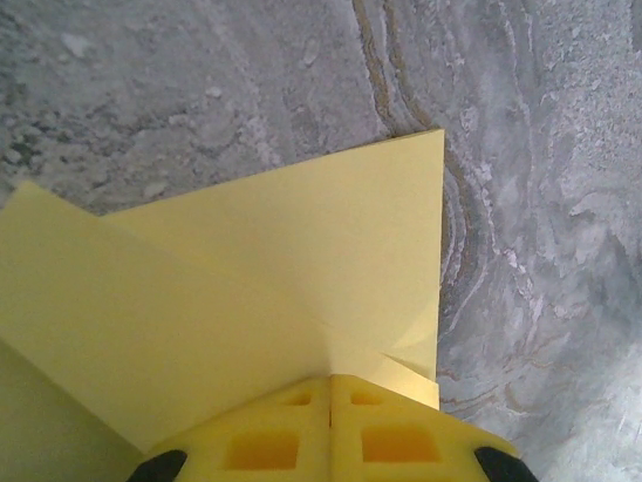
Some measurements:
Question: How far does the spot at (125, 339) lie from the point of view of this shot?
Answer: From the viewpoint of this photo, the spot at (125, 339) is 0.068 m away.

Question: the spot at (321, 215) further than 0.04 m from cam
Answer: yes

Question: Tell me how far into the scene the spot at (229, 326) sits, measured from the camera.
Answer: From the lens, the spot at (229, 326) is about 0.077 m away.

Question: How much is the distance from the spot at (287, 287) to the spot at (125, 339)?
Answer: Going straight from the spot at (287, 287) to the spot at (125, 339) covers 0.027 m.

Question: Estimate how far the spot at (143, 412) lies from the spot at (321, 215) in the physical scene.
Answer: Between the spot at (321, 215) and the spot at (143, 412), the distance is 0.043 m.

Question: Is it the case that the spot at (287, 287) lies farther from the camera than the spot at (168, 111)?
Answer: yes

Question: Find the depth of the spot at (143, 412).
Answer: In this image, the depth of the spot at (143, 412) is roughly 0.073 m.

Question: Estimate the real-world distance between the spot at (259, 381) and the spot at (168, 111).
Answer: The segment joining the spot at (259, 381) and the spot at (168, 111) has a length of 0.049 m.

